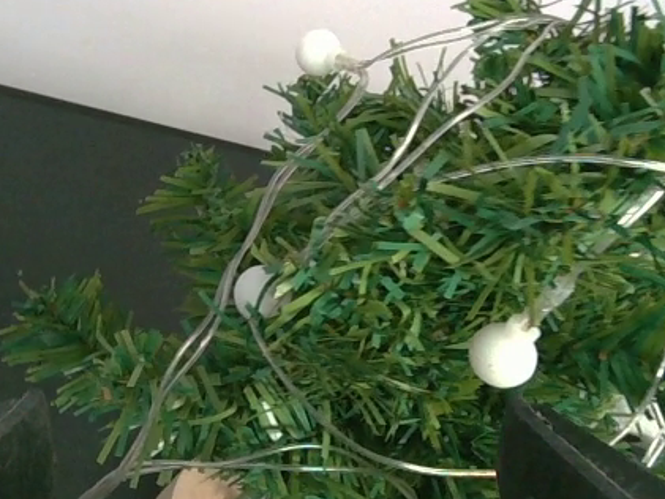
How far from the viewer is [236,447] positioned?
0.524 ft

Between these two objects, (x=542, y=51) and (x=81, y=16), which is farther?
(x=81, y=16)

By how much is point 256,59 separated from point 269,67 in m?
0.017

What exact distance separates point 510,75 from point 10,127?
477 millimetres

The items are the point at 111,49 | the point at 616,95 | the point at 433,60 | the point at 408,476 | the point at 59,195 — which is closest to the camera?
the point at 616,95

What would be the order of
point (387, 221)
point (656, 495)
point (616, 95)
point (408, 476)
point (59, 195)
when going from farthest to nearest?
point (59, 195), point (408, 476), point (616, 95), point (387, 221), point (656, 495)

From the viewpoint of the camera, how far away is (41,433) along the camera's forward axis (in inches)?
3.56

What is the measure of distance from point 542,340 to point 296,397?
0.233ft

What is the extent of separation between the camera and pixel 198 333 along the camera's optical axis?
156mm

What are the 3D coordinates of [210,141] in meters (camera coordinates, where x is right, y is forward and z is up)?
(-0.126, 0.629, 0.112)

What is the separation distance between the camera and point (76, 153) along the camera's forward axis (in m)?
0.522

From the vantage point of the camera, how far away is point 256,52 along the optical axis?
0.586 m

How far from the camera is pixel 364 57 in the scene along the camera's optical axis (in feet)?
2.031

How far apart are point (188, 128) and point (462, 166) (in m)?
0.554

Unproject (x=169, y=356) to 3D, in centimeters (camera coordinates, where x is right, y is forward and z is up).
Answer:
(-4.3, 16.0, -2.8)

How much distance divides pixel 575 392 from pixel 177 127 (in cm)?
54.0

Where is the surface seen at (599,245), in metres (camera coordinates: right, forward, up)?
(0.056, 0.135, 0.001)

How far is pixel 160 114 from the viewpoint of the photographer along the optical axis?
2.029 ft

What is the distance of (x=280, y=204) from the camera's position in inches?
7.09

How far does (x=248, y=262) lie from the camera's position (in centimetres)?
16.7

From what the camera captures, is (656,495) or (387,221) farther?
(387,221)

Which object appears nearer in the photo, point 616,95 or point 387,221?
point 387,221

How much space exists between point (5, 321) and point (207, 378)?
0.984 ft
